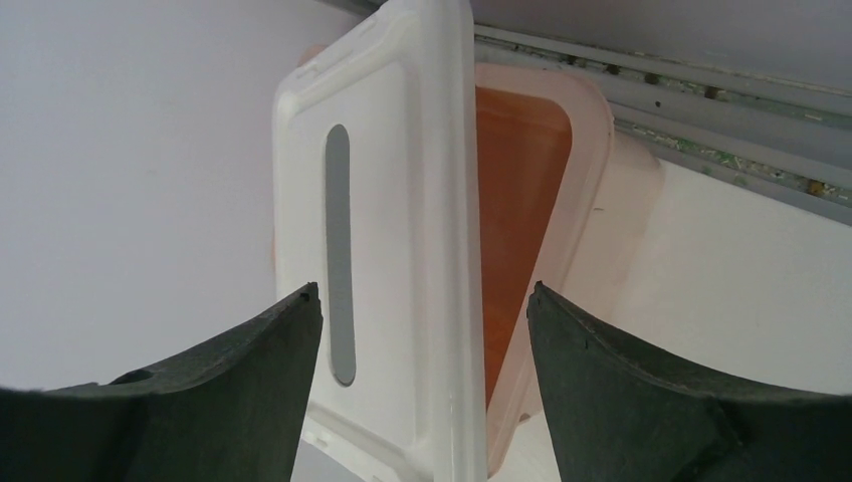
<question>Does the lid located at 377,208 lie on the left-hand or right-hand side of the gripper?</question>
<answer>left</answer>
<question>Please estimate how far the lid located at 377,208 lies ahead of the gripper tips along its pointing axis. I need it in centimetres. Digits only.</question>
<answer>9.0</answer>
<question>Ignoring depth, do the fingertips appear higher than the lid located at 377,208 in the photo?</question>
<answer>no</answer>
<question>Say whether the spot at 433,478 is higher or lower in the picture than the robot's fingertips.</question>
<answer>lower</answer>
